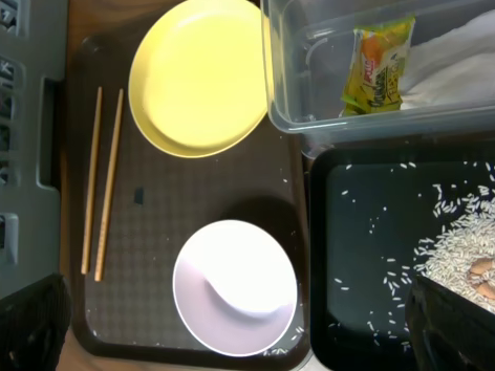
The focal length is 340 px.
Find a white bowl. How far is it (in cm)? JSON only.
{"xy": [235, 285], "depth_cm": 34.8}
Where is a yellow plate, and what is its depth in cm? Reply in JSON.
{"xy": [196, 92], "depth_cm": 38.9}
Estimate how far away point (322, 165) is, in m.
0.33
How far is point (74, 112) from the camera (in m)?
0.46
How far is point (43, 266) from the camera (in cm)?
42.7
